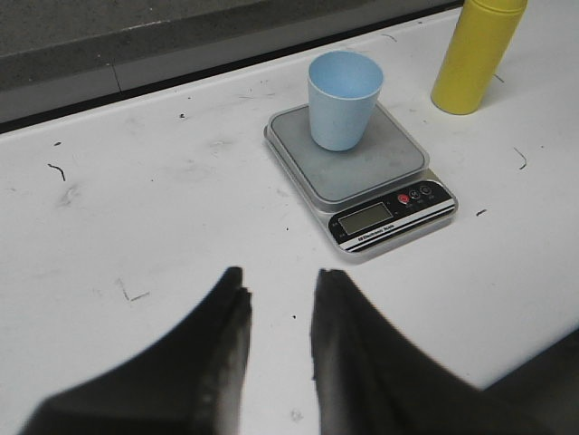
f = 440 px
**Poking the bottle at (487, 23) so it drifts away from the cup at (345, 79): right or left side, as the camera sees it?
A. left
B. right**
A

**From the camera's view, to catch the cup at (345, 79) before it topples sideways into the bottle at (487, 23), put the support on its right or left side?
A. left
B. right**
B

